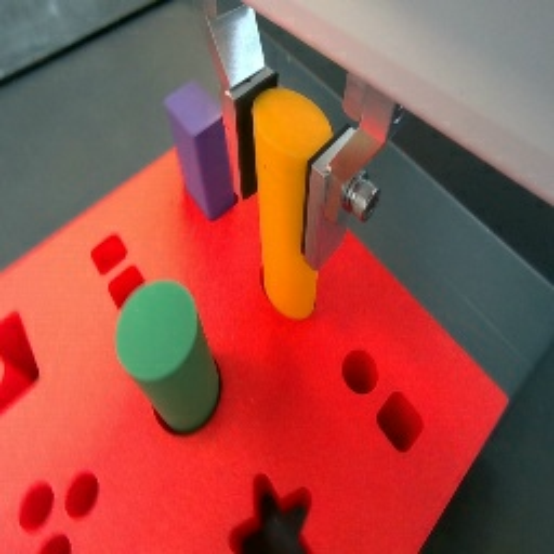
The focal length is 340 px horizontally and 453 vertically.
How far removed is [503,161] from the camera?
64mm

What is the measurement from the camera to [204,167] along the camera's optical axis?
0.190 m

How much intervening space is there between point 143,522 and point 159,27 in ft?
1.360

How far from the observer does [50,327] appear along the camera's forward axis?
7.43 inches

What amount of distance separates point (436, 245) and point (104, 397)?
0.242 meters

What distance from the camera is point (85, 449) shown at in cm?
16.1

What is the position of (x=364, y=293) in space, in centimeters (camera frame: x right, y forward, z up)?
(5.5, 19.8, -0.7)

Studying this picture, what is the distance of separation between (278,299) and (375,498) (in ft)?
0.277

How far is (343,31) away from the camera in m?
0.076

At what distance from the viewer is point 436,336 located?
18.6 centimetres

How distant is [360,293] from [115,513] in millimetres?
150

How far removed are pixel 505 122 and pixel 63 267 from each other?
22.4cm

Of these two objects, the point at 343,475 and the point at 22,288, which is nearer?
the point at 343,475

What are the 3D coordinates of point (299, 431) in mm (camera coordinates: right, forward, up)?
(14, 163, -56)

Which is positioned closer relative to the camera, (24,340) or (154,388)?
(154,388)

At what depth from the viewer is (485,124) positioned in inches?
2.51

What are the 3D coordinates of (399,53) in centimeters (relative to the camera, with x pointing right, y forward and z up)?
(2.7, 6.9, 3.5)

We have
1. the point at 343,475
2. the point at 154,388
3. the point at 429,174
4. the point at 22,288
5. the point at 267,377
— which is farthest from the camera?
the point at 429,174

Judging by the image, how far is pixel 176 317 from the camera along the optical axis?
0.442 ft

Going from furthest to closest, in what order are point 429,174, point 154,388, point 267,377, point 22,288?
point 429,174 → point 22,288 → point 267,377 → point 154,388

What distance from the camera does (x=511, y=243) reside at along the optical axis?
10.12 inches

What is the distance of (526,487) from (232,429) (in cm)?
15.0

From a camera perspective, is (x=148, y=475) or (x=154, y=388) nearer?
(x=154, y=388)
